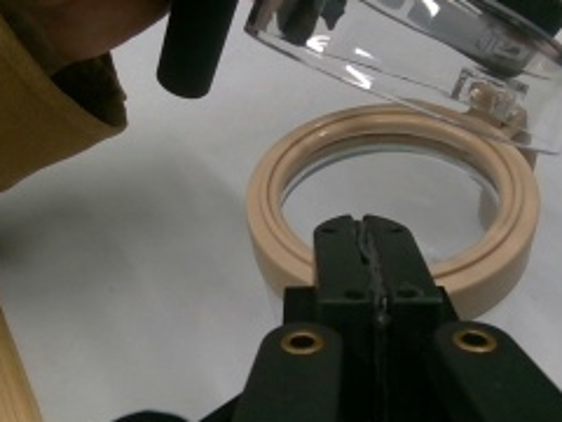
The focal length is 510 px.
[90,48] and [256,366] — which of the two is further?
[90,48]

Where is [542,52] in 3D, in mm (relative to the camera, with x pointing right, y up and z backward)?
(68, 41, -128)

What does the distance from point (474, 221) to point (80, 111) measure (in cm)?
18.3

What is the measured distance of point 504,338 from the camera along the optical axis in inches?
2.65

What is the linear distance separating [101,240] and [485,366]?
0.786 ft

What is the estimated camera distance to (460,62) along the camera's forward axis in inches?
4.97

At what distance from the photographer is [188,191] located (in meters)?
0.290

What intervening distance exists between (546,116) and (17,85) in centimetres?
17.8

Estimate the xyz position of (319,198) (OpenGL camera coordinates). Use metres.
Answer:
(0.021, 0.007, -0.272)

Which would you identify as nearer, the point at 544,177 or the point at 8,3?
the point at 8,3

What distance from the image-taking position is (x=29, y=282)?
25.6cm

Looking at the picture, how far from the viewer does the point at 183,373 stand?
209mm

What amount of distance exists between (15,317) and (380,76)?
0.204 metres

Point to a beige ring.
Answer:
(394,209)

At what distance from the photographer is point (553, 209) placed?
0.242m

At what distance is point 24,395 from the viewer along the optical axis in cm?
21.3

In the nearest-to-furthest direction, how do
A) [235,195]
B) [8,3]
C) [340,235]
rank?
[340,235], [8,3], [235,195]

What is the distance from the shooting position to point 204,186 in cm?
29.1
